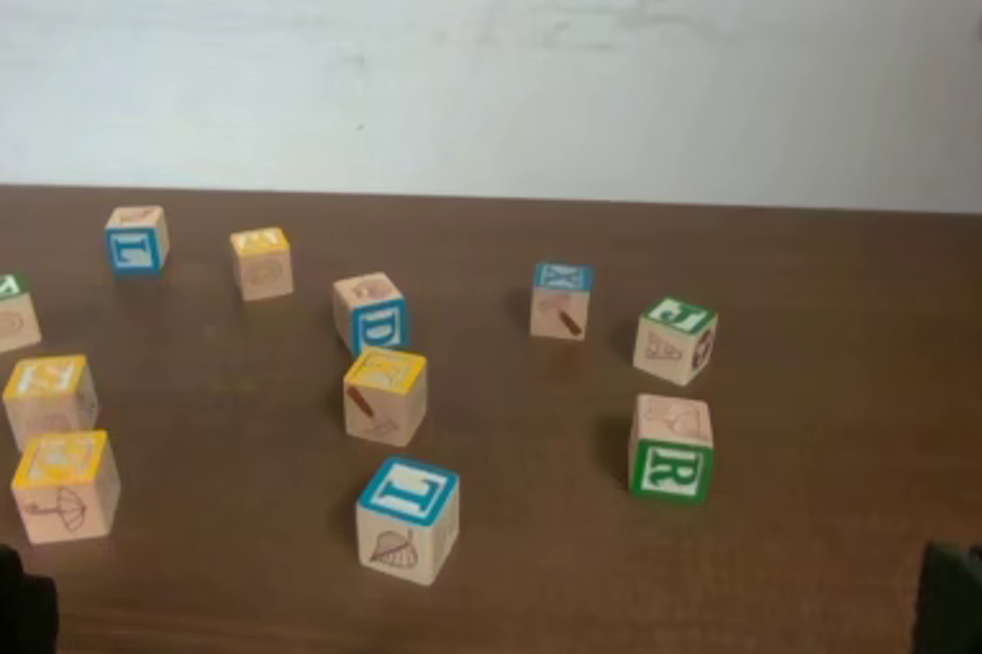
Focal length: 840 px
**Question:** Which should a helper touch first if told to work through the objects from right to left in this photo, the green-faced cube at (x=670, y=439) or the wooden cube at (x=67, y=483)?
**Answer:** The green-faced cube.

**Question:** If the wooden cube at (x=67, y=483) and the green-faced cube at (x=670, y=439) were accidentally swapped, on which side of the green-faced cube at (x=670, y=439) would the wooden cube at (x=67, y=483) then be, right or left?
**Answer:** Right.

